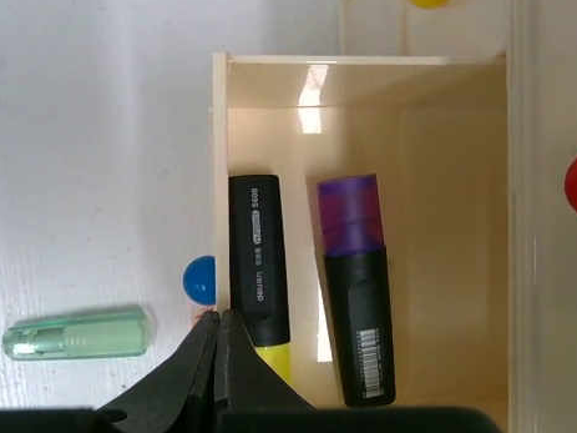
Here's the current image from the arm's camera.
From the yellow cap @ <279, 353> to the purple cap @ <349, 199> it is 7.4 centimeters.
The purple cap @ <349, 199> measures 2.6 centimeters across.
